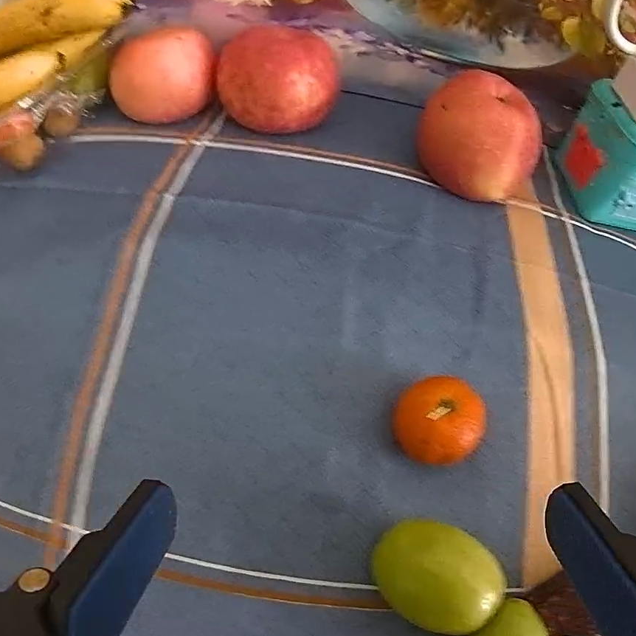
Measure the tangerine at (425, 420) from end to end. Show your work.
Actual span ~ 3.9 cm
Edge pixels: (392, 420), (486, 420)
Apparent span = 486 - 392 = 94 px
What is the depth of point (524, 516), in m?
0.187
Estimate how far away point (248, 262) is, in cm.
21.7
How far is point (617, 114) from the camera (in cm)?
22.5
